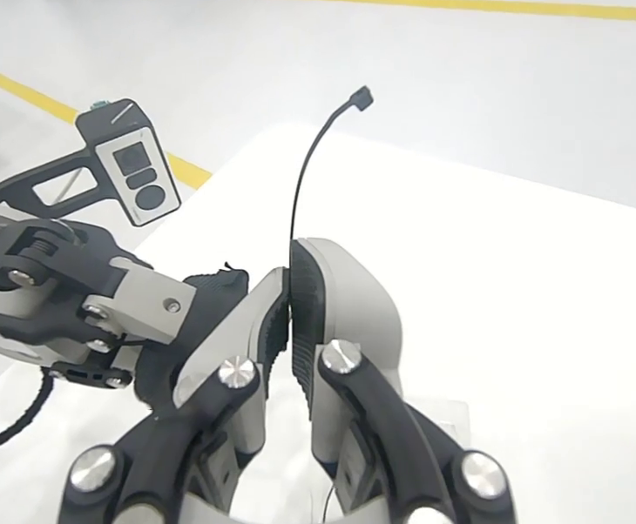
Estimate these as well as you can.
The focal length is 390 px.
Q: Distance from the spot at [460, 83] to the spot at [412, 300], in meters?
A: 1.604
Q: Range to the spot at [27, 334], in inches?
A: 4.8
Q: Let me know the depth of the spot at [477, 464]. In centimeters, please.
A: 7.3
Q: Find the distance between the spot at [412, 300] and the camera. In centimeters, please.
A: 33.7
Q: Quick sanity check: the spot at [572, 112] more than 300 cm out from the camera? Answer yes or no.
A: No
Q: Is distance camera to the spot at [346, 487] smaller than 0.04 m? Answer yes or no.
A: No
